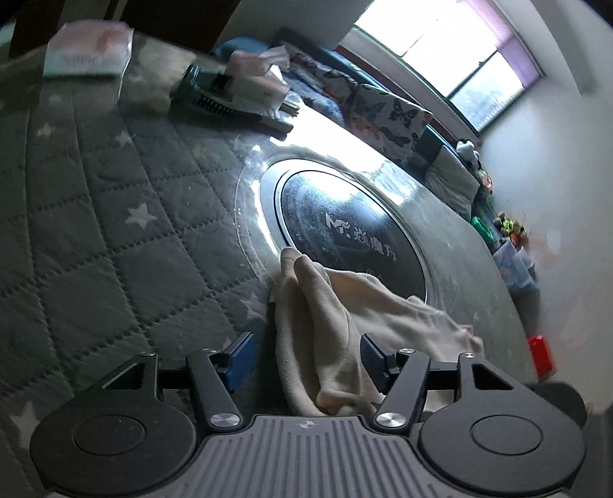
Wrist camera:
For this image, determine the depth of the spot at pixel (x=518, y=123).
2.25 m
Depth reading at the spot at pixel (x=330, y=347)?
0.17 m
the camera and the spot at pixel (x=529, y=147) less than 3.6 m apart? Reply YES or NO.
YES
